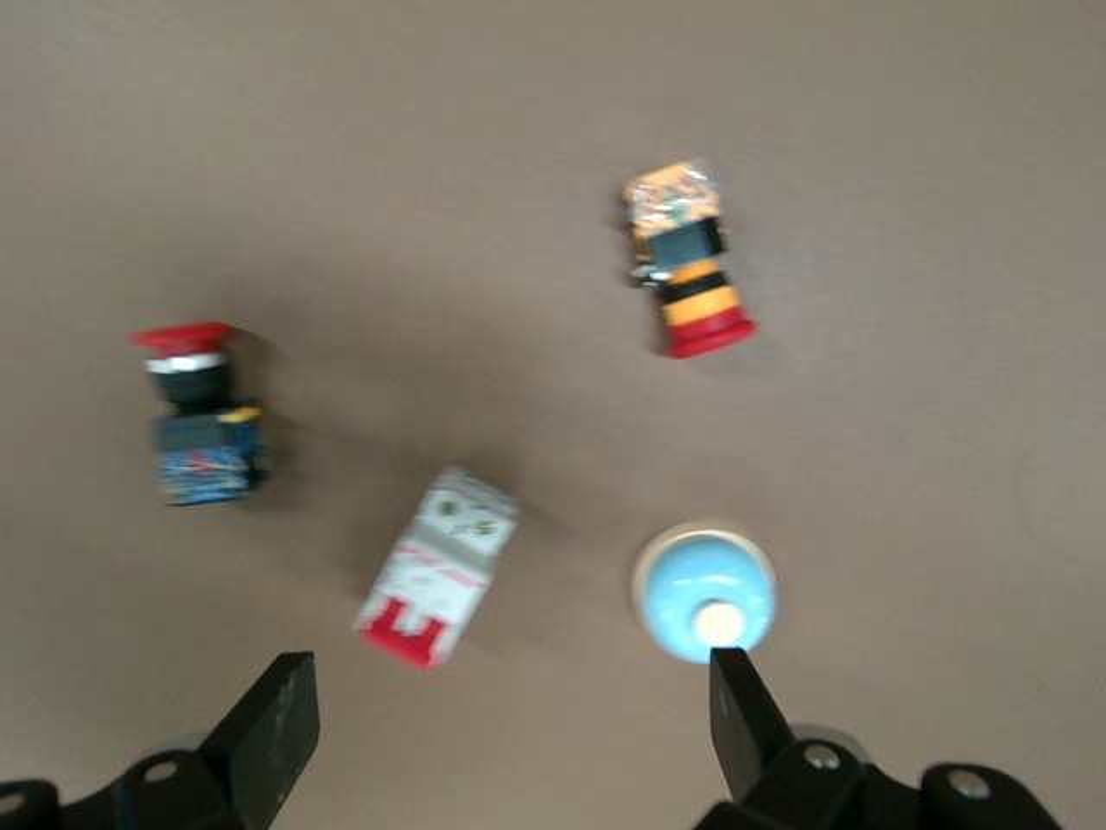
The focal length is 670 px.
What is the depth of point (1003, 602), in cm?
32.6
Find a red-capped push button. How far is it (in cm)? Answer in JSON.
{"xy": [201, 415], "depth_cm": 28.3}
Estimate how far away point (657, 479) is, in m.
0.317
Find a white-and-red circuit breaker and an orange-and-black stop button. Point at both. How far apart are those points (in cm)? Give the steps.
White-and-red circuit breaker: at (439, 566), depth ~ 26.0 cm
Orange-and-black stop button: at (686, 260), depth ~ 27.3 cm
Offset across the image ~ 15.7 cm
Depth offset = 27.3 - 26.0 = 1.3 cm
Distance = sqrt(offset across the image**2 + depth offset**2) = sqrt(15.7**2 + 1.3**2) = 15.8 cm
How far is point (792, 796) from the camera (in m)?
0.095
